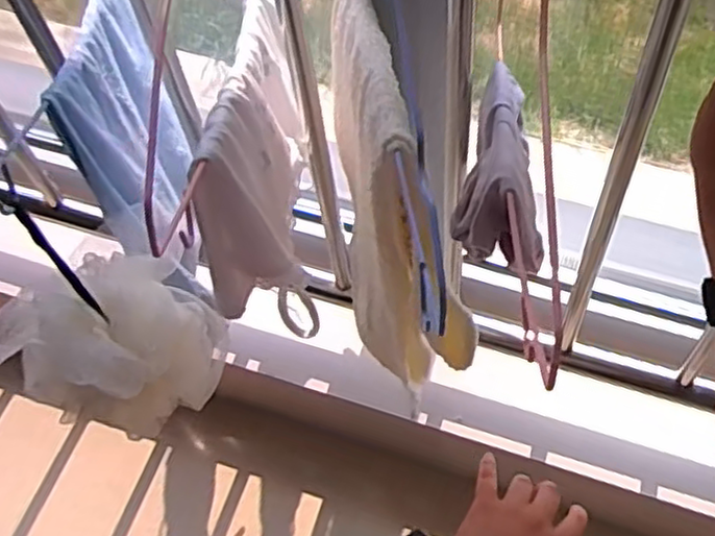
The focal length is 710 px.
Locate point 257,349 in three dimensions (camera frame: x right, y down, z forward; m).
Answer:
(-0.120, 0.101, 0.904)

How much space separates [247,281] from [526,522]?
0.863ft

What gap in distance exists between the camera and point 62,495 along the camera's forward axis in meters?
1.017

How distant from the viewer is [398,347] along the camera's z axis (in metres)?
0.701

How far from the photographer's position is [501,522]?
0.501m

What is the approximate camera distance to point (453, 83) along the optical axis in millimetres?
491

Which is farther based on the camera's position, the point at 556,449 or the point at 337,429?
the point at 337,429

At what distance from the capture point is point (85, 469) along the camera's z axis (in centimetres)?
103.5

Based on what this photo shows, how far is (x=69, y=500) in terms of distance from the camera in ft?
3.327

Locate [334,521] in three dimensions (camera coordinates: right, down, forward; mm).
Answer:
(-28, 335, 960)

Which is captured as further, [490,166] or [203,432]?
[203,432]

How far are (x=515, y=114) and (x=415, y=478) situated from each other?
1.926 feet

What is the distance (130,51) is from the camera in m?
0.636

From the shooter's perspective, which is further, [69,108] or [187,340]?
[187,340]

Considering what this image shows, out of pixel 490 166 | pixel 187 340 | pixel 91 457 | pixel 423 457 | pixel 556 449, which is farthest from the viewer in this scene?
pixel 91 457

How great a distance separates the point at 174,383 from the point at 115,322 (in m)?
0.067

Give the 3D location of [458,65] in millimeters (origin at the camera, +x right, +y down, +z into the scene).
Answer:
(69, -139, 480)

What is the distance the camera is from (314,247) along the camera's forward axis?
759 mm

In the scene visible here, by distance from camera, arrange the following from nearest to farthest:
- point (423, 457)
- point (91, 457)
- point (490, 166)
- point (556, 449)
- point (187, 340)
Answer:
1. point (490, 166)
2. point (187, 340)
3. point (556, 449)
4. point (423, 457)
5. point (91, 457)

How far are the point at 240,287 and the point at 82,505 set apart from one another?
63.7 cm

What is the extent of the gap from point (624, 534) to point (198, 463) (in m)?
0.572

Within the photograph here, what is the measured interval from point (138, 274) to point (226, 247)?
0.349ft

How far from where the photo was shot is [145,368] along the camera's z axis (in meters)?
0.535
